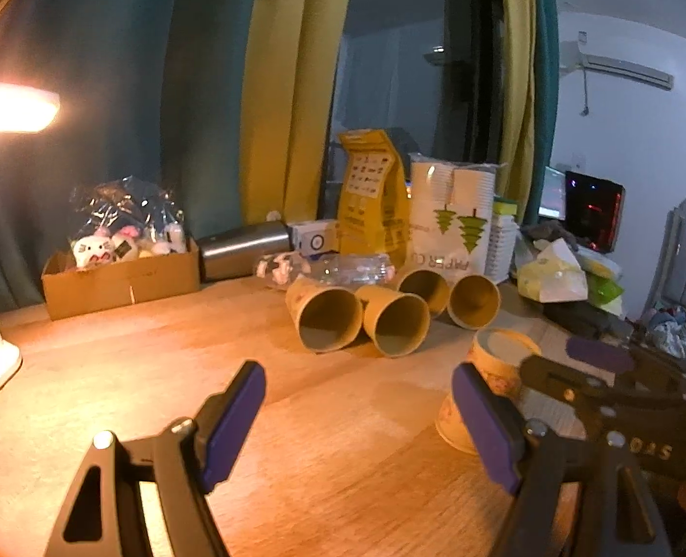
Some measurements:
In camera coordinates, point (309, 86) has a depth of 46.2cm.
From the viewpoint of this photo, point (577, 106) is 145.4cm away.
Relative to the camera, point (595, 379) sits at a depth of 10.1cm.
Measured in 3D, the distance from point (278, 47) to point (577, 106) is 233.6cm.
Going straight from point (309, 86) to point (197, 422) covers 55.1cm.
